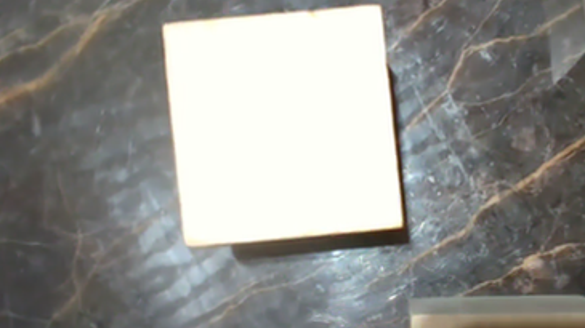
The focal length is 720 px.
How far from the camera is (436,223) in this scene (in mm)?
243

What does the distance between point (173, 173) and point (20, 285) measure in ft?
0.208

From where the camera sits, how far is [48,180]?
0.259 metres

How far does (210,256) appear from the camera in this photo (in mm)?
250

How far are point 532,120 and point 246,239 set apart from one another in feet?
0.372

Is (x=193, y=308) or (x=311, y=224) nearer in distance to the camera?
(x=311, y=224)

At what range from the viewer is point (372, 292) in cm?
24.2

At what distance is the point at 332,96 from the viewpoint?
0.193 meters

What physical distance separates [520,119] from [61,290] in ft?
0.545

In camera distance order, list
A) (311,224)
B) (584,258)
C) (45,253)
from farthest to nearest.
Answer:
(45,253), (584,258), (311,224)

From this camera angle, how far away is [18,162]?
0.261 m

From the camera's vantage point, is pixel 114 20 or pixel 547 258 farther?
pixel 114 20

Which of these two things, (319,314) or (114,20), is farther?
(114,20)

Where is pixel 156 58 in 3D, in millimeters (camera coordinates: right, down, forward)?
(-46, -36, 261)

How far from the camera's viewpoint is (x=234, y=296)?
248 millimetres

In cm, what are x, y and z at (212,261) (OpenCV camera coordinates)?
(-2.7, 3.3, 25.0)

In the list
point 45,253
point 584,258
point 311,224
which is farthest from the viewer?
point 45,253

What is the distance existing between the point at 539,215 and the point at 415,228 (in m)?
0.042

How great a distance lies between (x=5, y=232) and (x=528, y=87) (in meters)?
0.184

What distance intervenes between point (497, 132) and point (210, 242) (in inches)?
4.34

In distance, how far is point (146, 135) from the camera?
258mm

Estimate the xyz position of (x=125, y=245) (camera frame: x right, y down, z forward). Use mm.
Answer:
(-56, 28, 254)

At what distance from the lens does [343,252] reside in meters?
0.245
